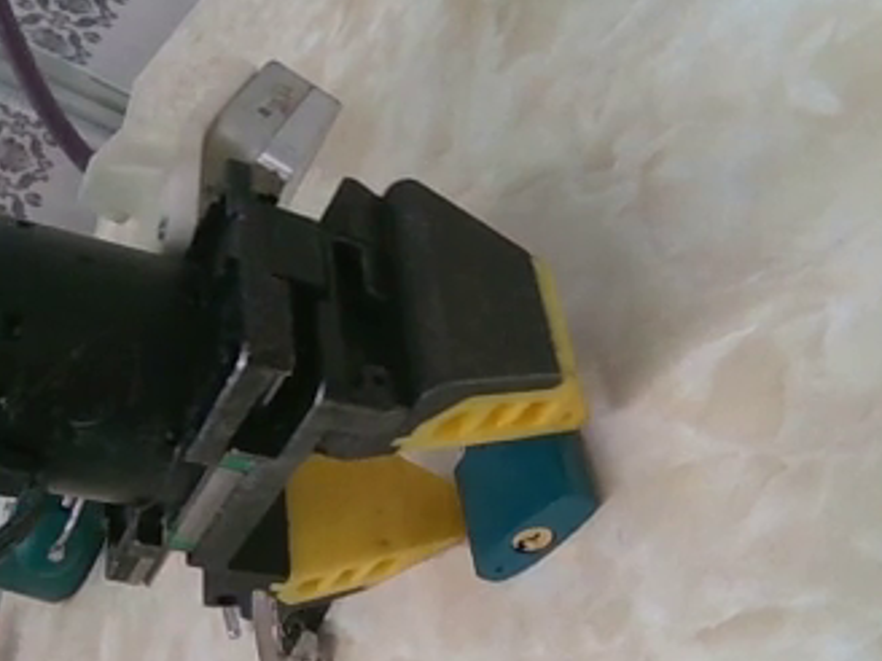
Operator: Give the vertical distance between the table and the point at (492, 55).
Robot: It's 0.0cm up.
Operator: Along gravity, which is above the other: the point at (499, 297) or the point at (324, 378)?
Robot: It's the point at (324, 378).
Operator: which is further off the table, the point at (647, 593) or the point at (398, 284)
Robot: The point at (398, 284) is higher.
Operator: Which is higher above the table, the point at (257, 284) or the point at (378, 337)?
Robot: The point at (257, 284) is higher.
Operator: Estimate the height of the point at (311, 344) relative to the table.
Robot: Its height is 9.4cm.
